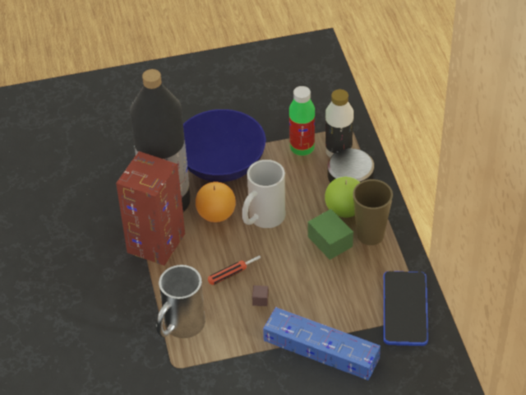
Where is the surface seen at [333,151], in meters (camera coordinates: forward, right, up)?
(2.505, 0.131, 0.086)

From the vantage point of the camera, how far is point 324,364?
2215mm

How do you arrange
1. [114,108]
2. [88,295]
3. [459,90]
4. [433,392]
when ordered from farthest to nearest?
[459,90] > [114,108] > [88,295] > [433,392]

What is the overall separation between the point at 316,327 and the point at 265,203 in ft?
0.861

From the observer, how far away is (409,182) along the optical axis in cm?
366.0

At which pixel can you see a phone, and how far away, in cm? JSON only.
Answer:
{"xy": [405, 309], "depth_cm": 227.4}

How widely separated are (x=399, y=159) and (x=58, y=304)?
5.277 ft

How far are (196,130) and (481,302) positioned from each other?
2.927 ft

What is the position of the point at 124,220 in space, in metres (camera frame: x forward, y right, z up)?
(2.314, -0.238, -0.040)

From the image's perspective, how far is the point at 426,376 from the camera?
219.4 centimetres

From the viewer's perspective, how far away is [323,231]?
7.700 feet

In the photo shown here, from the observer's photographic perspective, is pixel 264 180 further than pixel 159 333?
Yes

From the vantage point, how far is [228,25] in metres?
4.106

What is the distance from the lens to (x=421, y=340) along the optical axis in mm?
2230

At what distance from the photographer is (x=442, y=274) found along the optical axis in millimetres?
3345

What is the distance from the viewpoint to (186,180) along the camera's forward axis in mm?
2401

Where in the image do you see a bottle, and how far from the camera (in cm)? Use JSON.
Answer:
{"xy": [339, 123], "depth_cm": 244.8}

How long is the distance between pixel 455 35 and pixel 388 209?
26.92 inches

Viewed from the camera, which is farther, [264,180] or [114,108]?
[114,108]
